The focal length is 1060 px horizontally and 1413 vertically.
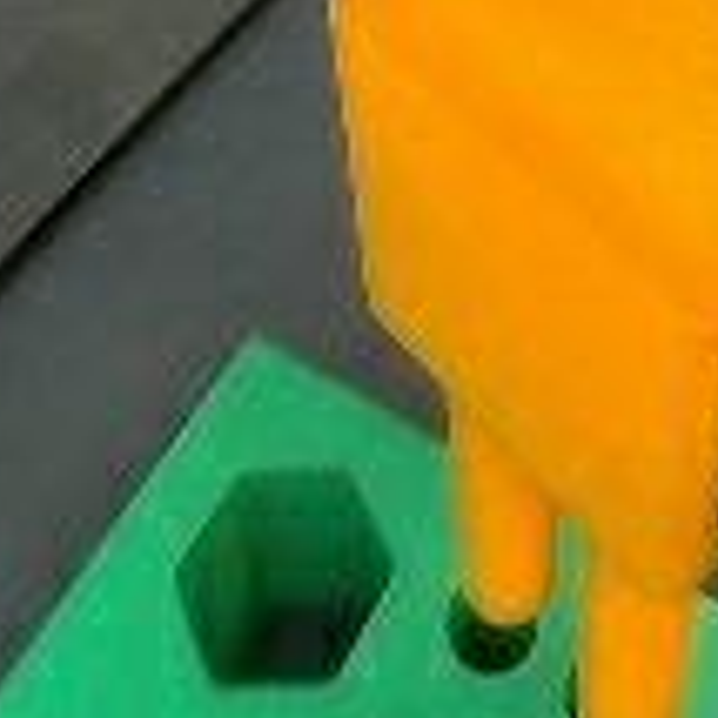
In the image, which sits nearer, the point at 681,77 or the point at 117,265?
the point at 681,77

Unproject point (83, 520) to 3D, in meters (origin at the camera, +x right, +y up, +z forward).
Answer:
(-0.085, -0.039, 0.341)

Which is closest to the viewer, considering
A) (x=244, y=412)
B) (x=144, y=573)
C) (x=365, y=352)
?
(x=144, y=573)

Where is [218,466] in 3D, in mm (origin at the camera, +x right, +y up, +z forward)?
(-36, -21, 280)

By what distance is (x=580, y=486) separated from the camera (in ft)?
0.45

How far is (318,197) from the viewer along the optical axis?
1.327 ft

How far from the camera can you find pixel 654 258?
109 mm

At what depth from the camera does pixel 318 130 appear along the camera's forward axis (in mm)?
424

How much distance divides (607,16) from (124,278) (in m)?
0.29

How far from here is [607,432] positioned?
0.413ft

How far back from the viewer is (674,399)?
11.3cm

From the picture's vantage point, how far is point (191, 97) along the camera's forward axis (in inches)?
17.44

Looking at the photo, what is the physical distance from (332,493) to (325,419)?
0.01 metres

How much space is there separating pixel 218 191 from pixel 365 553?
162 mm

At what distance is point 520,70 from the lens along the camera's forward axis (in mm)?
124

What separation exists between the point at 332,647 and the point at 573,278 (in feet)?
0.66

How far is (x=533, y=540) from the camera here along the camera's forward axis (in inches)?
7.19

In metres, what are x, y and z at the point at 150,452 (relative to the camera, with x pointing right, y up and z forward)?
(-0.066, -0.024, 0.351)

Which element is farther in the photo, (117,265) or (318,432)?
(117,265)

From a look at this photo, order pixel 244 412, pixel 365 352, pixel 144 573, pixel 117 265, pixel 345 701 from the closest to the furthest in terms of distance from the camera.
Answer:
pixel 345 701, pixel 144 573, pixel 244 412, pixel 365 352, pixel 117 265

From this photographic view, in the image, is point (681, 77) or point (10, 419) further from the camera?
point (10, 419)

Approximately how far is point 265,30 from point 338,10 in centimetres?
33.1

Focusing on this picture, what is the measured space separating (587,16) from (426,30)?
0.02 m
